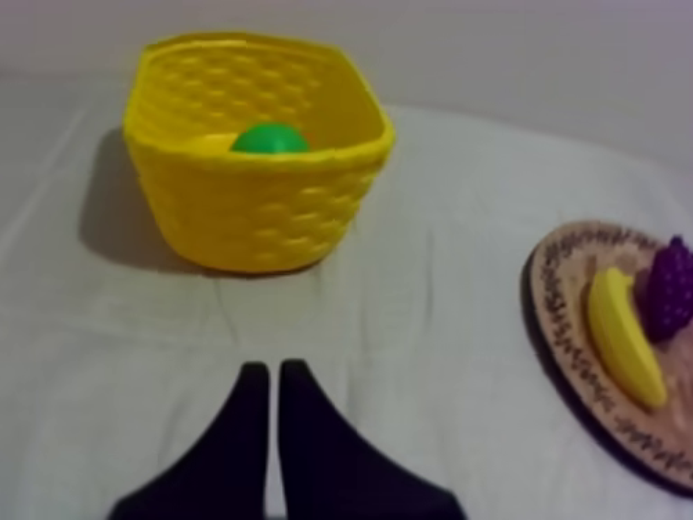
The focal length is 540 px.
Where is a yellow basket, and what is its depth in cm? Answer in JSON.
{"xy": [260, 208], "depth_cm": 35.2}
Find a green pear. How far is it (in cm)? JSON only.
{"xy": [269, 137], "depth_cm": 43.5}
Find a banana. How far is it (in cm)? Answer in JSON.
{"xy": [623, 339], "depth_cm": 34.9}
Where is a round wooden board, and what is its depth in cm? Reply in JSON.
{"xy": [578, 375], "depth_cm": 34.9}
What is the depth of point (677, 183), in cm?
63.5
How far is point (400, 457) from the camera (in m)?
0.305
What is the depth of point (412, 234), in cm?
47.6
